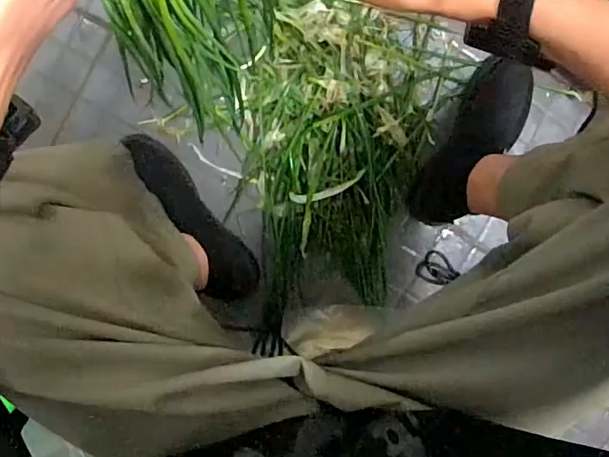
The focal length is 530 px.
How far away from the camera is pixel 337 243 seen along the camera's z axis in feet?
2.568

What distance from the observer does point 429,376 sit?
1.274ft

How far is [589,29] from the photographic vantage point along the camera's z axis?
0.254 m

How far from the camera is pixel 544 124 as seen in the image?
793mm

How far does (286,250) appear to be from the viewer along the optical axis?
2.581ft

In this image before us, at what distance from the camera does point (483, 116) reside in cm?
75.7

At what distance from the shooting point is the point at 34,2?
0.648 ft

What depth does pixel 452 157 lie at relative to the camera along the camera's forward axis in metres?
0.772

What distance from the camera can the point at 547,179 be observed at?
0.426m
